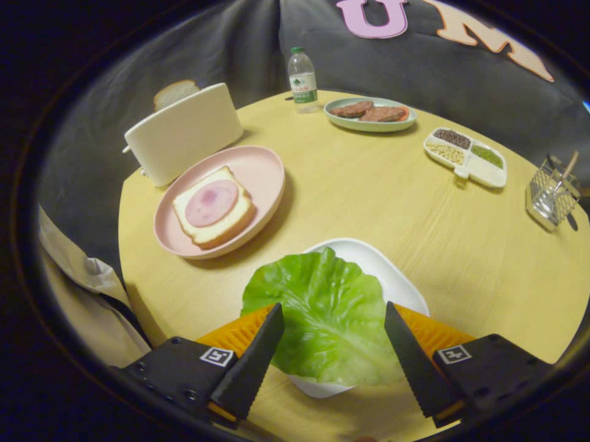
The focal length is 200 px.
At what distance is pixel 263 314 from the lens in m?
0.125

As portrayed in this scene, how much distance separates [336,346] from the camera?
0.122m

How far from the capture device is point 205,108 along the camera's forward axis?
0.974ft

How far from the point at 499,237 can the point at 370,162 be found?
0.771 feet

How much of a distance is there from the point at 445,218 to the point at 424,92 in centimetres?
54.7

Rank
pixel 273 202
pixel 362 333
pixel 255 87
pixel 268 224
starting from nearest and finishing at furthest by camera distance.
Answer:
pixel 362 333 → pixel 273 202 → pixel 268 224 → pixel 255 87

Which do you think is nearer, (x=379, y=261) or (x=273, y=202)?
(x=379, y=261)

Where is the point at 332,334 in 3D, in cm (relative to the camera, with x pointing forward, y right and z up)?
(13.2, 2.5, -10.1)

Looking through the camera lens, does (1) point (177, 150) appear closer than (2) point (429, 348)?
No

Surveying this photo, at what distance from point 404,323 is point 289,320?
92 millimetres

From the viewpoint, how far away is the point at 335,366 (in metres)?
0.110

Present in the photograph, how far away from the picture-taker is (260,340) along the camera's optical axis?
3.62 inches

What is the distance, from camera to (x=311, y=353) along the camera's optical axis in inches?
4.90

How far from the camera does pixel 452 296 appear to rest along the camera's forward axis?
0.472 feet

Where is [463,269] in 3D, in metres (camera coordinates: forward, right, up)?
(0.156, 0.180, -0.061)

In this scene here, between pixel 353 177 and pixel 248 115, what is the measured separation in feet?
1.609

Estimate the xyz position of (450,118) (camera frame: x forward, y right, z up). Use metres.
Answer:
(0.402, 0.447, 0.381)

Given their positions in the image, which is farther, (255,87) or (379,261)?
(255,87)

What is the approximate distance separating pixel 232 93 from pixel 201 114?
0.592 meters

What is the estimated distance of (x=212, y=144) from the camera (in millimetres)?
362

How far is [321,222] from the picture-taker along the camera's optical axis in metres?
0.239

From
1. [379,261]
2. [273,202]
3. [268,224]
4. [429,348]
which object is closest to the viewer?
[429,348]

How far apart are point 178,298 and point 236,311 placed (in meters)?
0.098
